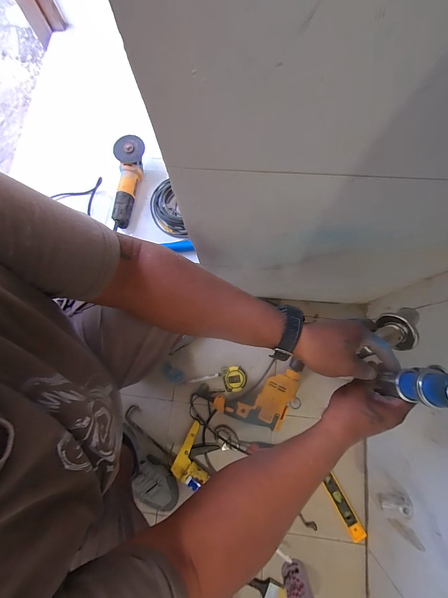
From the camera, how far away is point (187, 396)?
772mm

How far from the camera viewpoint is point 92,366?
338 millimetres

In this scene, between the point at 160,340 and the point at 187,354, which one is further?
the point at 187,354

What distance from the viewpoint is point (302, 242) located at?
1.393 ft

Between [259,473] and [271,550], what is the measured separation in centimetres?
7.0

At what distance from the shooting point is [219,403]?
745 mm

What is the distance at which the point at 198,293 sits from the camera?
0.32 meters

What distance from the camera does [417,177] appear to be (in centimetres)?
26.3

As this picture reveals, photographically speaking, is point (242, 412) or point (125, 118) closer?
point (242, 412)

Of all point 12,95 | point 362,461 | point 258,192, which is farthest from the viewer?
point 12,95

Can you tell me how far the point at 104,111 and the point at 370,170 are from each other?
1.58 m

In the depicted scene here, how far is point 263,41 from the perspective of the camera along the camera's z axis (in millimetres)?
152

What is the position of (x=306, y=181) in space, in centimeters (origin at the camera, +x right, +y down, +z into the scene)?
(8.8, -12.6, 27.8)

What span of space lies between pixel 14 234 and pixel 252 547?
1.212 feet

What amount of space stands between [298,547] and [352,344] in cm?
70.5

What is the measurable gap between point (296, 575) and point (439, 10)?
0.97m

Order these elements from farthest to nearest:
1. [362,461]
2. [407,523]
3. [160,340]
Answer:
1. [362,461]
2. [407,523]
3. [160,340]

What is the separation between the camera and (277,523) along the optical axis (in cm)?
28.9

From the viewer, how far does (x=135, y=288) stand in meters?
0.30

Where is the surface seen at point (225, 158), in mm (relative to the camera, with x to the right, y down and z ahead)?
(2, -139, 256)

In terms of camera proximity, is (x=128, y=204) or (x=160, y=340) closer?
(x=160, y=340)

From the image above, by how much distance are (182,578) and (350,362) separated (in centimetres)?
27.9

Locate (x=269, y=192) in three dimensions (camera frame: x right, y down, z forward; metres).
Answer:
(0.053, -0.122, 0.298)
